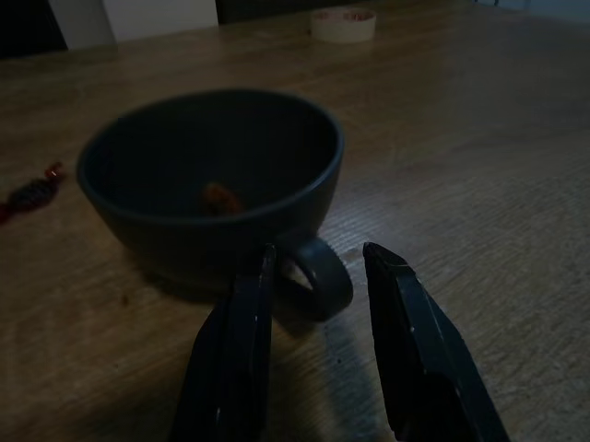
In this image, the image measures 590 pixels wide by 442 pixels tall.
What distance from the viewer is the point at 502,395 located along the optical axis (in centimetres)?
12.9

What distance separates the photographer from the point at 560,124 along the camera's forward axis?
0.28 meters

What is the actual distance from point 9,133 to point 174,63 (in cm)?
18.7

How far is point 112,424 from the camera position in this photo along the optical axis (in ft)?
0.42

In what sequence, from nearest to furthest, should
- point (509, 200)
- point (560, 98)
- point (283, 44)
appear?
point (509, 200) → point (560, 98) → point (283, 44)

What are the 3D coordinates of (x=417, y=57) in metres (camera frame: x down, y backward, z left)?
(-0.178, -0.418, -0.131)

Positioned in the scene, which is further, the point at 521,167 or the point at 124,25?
the point at 124,25

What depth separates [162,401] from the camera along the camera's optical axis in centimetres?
13.3

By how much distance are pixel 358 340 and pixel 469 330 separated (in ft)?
0.15

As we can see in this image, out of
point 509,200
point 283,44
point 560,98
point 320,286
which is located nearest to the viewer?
point 320,286

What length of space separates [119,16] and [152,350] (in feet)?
1.69

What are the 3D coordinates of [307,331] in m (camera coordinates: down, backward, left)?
(0.046, -0.152, -0.003)

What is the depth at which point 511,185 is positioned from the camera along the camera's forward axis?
22.6 cm

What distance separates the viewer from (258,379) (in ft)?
0.23

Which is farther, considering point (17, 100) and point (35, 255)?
point (17, 100)

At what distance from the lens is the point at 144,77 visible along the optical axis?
15.50 inches

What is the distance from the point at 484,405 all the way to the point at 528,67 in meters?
0.42

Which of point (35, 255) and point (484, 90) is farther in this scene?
point (484, 90)

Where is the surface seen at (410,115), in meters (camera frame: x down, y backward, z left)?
(-0.083, -0.307, -0.091)

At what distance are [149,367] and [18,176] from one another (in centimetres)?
19.2

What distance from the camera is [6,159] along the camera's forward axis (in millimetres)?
270

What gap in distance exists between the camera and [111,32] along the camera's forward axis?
0.52 metres

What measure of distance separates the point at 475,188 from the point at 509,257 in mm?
59
